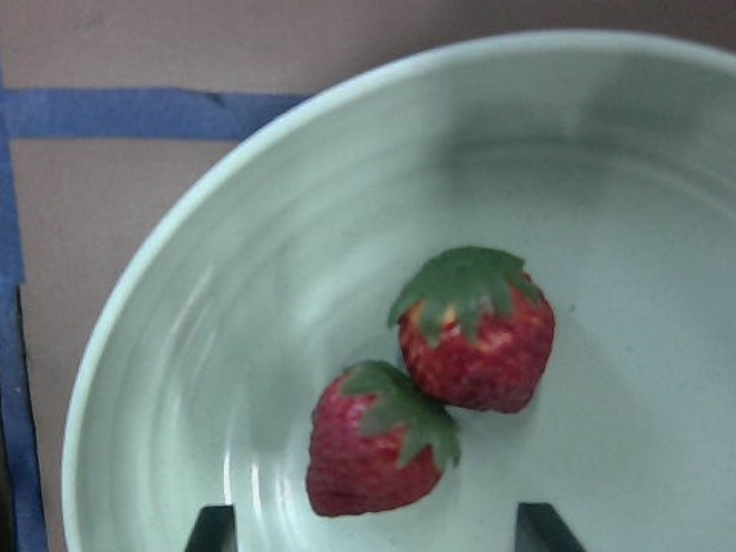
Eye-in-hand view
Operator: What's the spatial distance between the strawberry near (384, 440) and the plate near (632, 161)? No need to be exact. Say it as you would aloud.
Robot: three inches
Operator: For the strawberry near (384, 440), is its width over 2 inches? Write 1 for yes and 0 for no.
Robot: 0
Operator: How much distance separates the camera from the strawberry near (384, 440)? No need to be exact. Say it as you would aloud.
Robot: six inches
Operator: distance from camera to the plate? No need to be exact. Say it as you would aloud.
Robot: five inches
